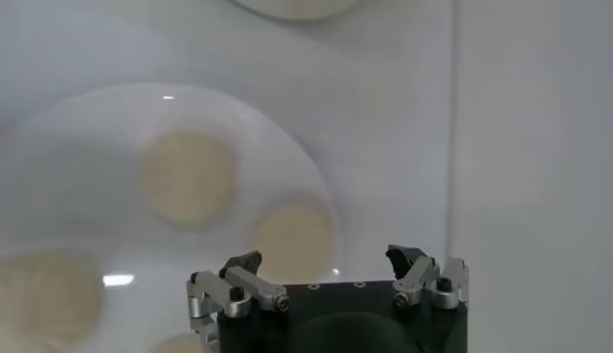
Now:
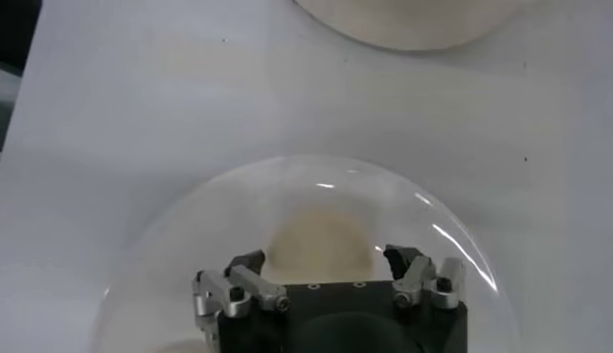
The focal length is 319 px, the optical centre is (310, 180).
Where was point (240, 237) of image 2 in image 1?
[110, 153]
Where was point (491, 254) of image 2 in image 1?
[325, 181]
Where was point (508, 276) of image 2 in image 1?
[336, 197]
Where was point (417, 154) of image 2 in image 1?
[273, 101]
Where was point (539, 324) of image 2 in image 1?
[355, 231]
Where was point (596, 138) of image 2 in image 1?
[399, 105]
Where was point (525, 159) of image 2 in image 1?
[353, 115]
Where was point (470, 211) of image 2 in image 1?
[312, 148]
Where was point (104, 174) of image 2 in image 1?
out of view
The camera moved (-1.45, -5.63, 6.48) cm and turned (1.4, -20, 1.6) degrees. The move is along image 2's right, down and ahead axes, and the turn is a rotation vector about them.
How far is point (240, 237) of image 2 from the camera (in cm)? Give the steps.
In image 1: (110, 153)
Lens distortion: small
With the camera's turn undone = (110, 153) rotated by (-1.4, 20, -1.6) degrees = (241, 167)
Disparity in y = 167 - 237 = -70 px
Pixels from centre = 167 - 180 = -13 px
Depth = (focal length * move down - pixels from centre * move ahead) / disparity = (319 * (-5.63) - (-13) * 6.48) / (-70) = (-1795.97 - (-84.24)) / (-70) = -1711.73 / (-70) = 24.5 cm
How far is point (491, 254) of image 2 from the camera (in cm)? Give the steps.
In image 1: (325, 181)
Lens distortion: small
With the camera's turn undone = (325, 181) rotated by (-1.4, 20, -1.6) degrees = (444, 187)
Disparity in y = 187 - 254 = -67 px
Pixels from centre = 187 - 180 = 7 px
Depth = (focal length * move down - pixels from centre * move ahead) / disparity = (319 * (-5.63) - 7 * 6.48) / (-67) = (-1795.97 - 45.36) / (-67) = -1841.33 / (-67) = 27.5 cm
